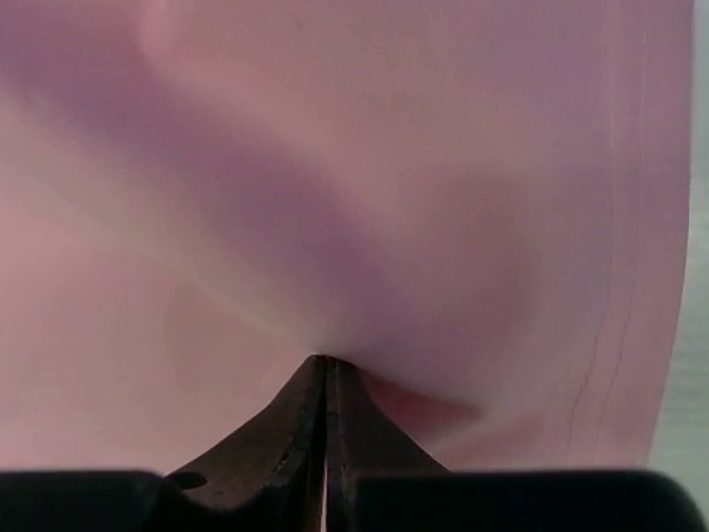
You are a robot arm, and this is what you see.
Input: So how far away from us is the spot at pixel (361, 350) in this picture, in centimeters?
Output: approximately 14.2 cm
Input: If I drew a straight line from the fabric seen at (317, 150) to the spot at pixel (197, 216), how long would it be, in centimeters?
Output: approximately 3.1 cm
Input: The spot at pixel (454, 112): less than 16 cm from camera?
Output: yes
